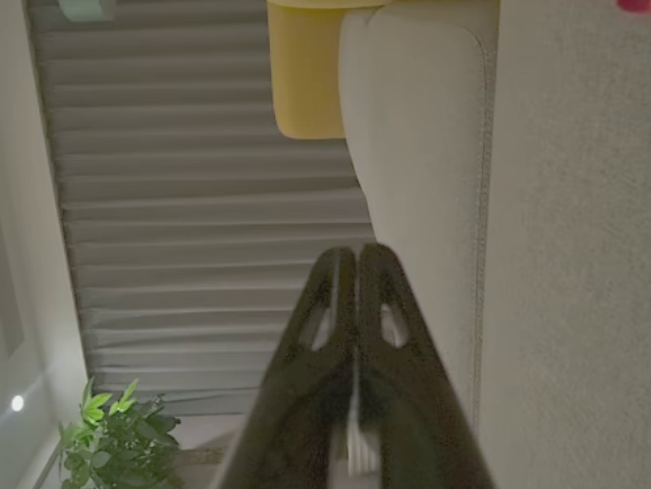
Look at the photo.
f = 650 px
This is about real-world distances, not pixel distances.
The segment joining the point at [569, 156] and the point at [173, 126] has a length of 3.88 meters.
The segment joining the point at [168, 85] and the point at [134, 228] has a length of 0.94 meters.
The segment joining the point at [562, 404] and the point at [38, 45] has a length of 4.14 meters.
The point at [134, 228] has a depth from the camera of 4.17 meters.
